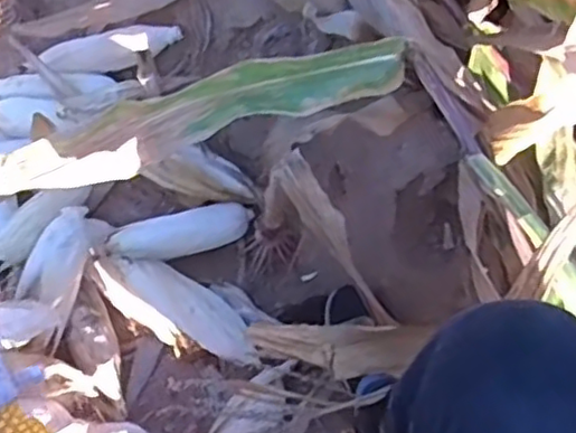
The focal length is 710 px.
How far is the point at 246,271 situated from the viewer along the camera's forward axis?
0.982m

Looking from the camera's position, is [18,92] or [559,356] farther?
[18,92]

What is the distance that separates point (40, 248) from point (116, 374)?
0.187 metres

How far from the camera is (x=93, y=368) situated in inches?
34.93

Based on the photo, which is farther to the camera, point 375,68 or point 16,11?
point 16,11

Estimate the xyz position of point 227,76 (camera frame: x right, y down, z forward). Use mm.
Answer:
(-69, -159, 798)

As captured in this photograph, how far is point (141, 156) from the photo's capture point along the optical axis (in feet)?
2.631

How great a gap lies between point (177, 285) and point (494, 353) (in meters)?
0.530

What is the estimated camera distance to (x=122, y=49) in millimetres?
1039

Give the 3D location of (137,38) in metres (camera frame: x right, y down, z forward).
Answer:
(-0.224, -0.264, 1.037)

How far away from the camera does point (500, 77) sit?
0.989 metres

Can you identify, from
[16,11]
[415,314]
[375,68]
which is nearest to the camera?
[375,68]

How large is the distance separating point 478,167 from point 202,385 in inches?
17.51

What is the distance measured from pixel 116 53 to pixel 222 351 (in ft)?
1.543

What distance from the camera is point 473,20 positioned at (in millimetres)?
1030

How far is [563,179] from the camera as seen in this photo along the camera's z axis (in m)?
0.872

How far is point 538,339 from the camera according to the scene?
1.490 feet

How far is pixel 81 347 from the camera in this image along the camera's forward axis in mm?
897

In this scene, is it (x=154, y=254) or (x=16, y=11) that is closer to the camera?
(x=154, y=254)

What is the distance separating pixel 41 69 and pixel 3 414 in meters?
0.692

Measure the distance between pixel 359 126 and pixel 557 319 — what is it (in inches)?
18.84

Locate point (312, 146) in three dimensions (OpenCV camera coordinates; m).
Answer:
(0.034, -0.097, 0.971)

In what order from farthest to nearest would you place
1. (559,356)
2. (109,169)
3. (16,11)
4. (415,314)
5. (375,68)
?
(16,11) → (415,314) → (375,68) → (109,169) → (559,356)
